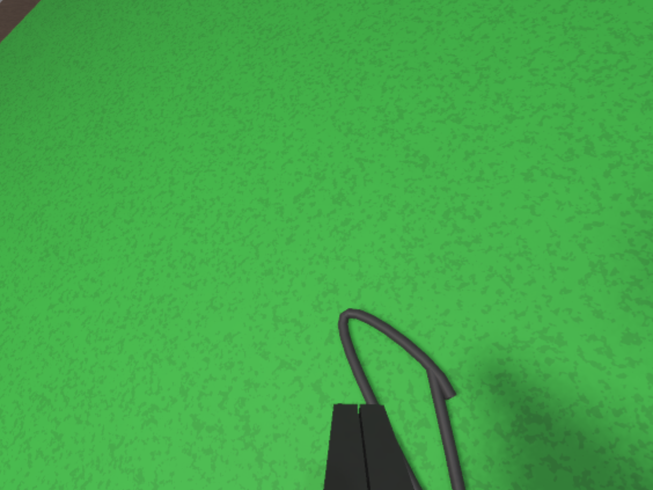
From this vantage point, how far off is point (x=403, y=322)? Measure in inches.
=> 8.6 inches
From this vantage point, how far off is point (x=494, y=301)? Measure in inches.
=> 8.1 inches
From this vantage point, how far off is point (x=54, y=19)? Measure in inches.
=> 23.8 inches
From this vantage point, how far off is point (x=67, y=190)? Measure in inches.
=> 15.2 inches
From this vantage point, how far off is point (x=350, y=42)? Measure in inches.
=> 13.4 inches
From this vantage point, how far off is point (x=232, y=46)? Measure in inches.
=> 15.8 inches
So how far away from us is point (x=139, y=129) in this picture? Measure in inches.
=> 15.4 inches
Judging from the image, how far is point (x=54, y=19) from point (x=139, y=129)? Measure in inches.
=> 15.0 inches
